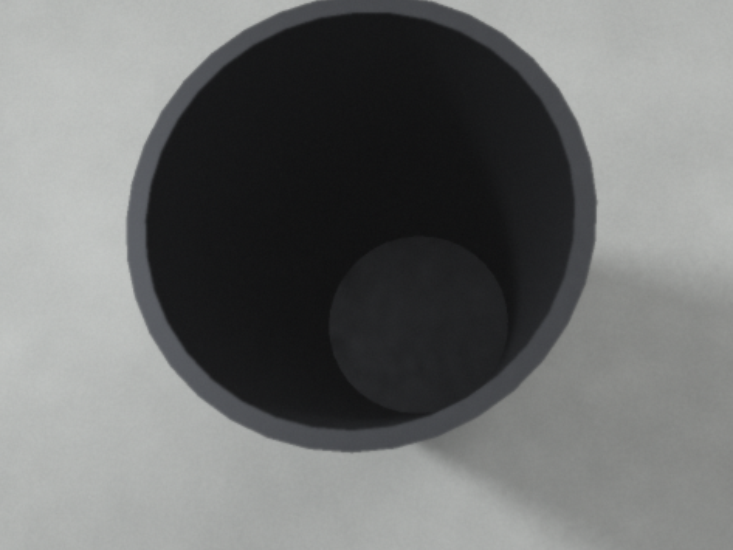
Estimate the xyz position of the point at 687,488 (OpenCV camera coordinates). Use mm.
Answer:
(71, 48, 210)

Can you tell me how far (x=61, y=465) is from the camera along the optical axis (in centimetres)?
23.3

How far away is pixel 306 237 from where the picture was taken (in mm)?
202

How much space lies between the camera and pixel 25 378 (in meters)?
0.240

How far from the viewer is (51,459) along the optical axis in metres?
0.234

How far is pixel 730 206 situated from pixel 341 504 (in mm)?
115

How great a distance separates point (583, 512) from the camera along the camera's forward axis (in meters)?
0.212

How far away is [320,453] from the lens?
0.736ft

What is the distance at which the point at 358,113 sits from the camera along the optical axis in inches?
6.83

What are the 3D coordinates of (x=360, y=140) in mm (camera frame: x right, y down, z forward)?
(-1, -26, 182)

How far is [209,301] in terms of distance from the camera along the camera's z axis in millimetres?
160

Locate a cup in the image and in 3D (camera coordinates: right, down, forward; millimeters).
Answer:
(361, 223), at (-1, -12, 215)

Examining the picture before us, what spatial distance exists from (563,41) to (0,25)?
153mm
